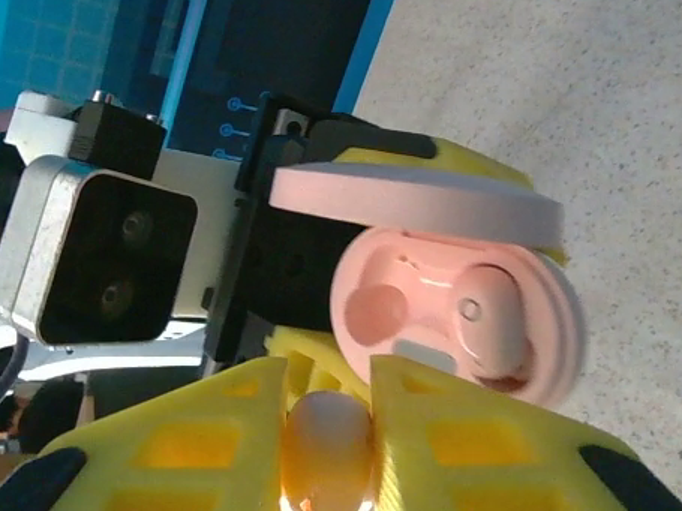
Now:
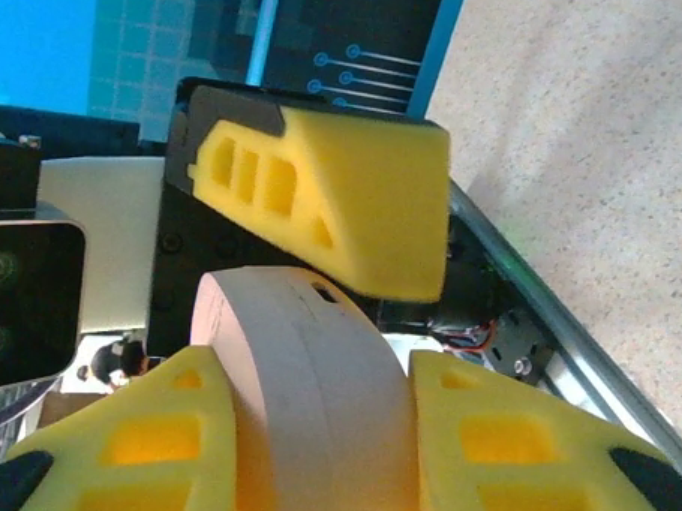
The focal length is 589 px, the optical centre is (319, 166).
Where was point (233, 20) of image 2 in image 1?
[148, 60]
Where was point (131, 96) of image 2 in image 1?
hidden
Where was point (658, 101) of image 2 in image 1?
[547, 161]
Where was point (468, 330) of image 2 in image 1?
hidden
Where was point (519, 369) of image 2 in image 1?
hidden
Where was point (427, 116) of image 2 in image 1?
hidden
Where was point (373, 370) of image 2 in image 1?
moved
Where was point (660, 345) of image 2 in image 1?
hidden
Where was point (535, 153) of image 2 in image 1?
hidden
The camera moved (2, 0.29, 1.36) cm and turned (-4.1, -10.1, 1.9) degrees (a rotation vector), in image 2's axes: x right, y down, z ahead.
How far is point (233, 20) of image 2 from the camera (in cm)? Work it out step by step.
Same point in image 1: (148, 60)
Lens distortion: small
Without the rotation = (148, 60) rotated by (4.1, 10.1, -1.9) degrees = (251, 24)
Disparity in x = 251 - 233 = 18 px
Pixels from centre = 251 - 319 = -68 px
Depth = (focal length * move right - pixels from centre * move ahead) / disparity = (589 * 2 - (-68) * 1.36) / 18 = (1178 - (-92.48)) / 18 = 1270.48 / 18 = 70.6 cm
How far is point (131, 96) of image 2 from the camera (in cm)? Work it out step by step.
Same point in image 1: hidden, so can't triangulate
Depth ~ 73.6 cm
